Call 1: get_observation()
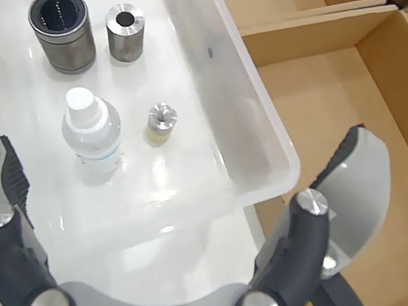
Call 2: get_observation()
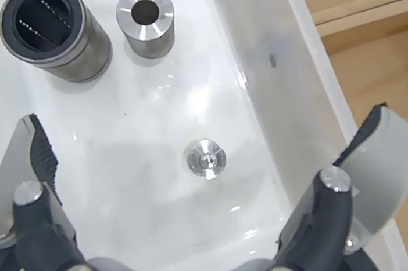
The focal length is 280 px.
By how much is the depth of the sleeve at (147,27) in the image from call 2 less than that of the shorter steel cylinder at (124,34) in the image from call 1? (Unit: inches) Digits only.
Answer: 3.5
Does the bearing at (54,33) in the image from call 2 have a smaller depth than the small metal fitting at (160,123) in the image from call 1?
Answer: Yes
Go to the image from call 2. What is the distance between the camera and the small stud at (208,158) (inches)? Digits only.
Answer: 8.9
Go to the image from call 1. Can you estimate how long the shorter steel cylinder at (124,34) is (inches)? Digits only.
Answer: 2.4
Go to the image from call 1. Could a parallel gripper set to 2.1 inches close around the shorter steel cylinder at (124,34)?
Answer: Yes
